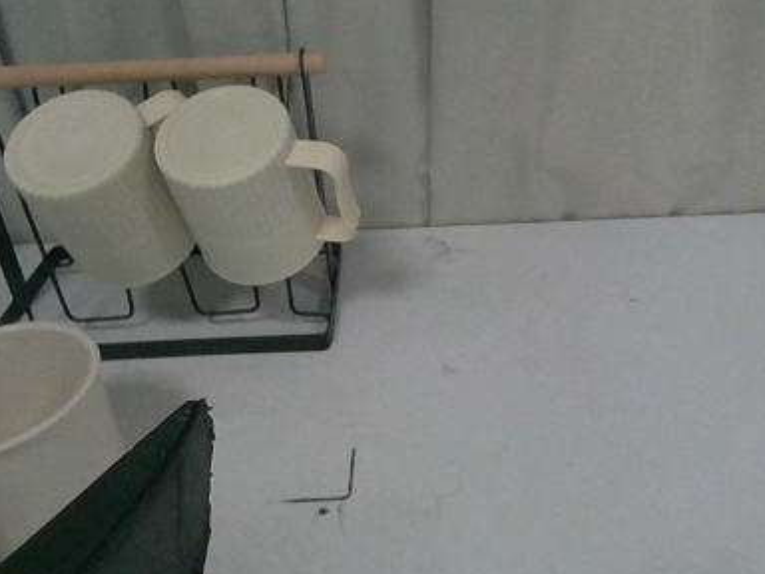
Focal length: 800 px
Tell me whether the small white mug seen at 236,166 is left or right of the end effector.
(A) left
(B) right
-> A
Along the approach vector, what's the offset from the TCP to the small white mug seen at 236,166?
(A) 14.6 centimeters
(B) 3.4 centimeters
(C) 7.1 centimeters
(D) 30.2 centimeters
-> D
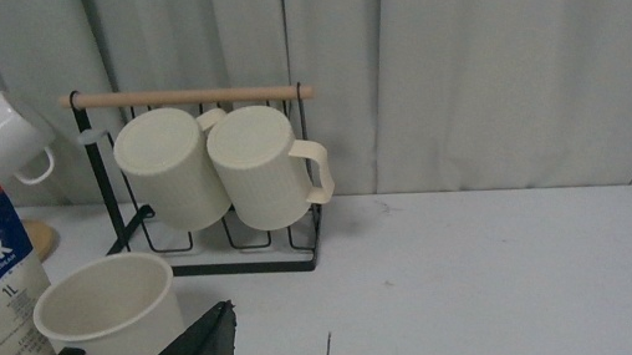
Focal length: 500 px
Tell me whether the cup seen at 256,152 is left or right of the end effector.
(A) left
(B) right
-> A
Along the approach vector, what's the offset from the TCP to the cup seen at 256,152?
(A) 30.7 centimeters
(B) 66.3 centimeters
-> A
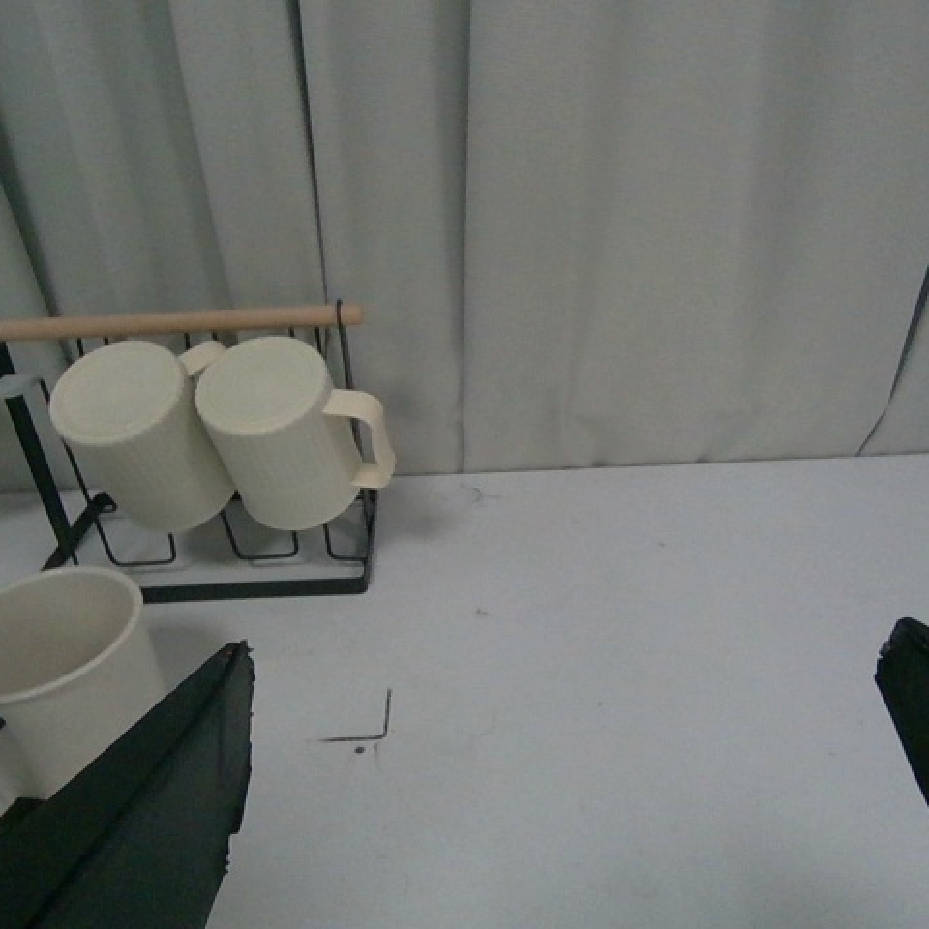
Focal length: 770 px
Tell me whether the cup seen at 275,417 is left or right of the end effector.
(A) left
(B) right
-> A
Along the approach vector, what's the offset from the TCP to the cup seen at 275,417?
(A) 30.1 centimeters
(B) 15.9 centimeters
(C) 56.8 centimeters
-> A
